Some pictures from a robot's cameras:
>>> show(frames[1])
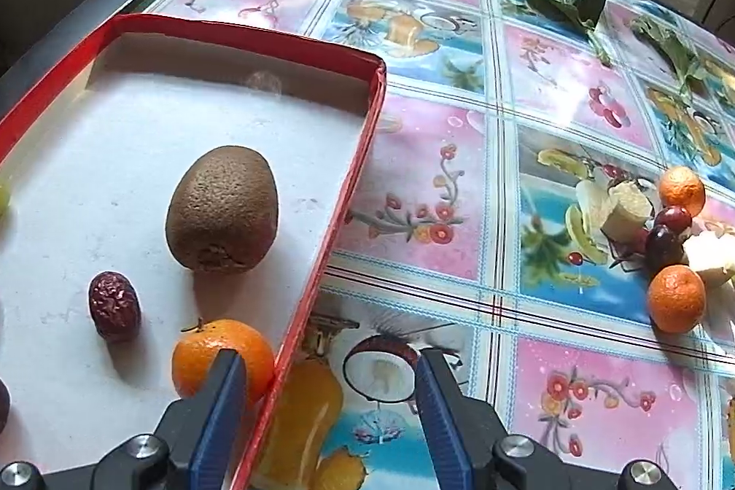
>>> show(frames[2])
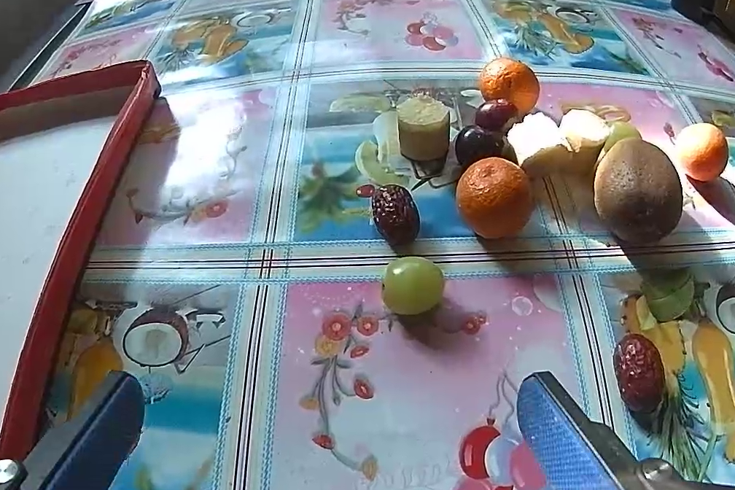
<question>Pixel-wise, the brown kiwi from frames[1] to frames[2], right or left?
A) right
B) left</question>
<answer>A)</answer>
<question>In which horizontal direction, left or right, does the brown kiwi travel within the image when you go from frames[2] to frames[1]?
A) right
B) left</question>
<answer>B)</answer>
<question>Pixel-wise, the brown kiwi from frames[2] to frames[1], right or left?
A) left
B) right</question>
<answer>A)</answer>
